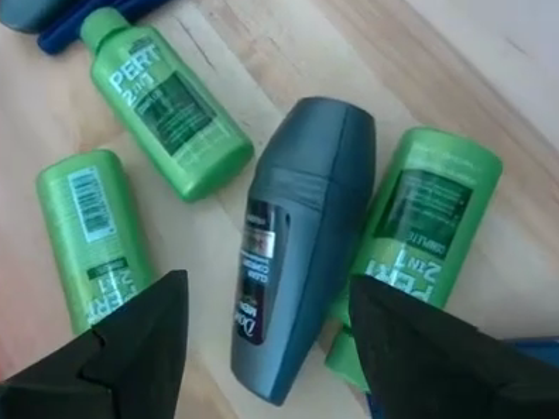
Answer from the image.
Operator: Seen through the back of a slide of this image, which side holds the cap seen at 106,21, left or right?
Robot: right
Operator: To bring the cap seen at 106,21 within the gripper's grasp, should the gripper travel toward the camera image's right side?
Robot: no
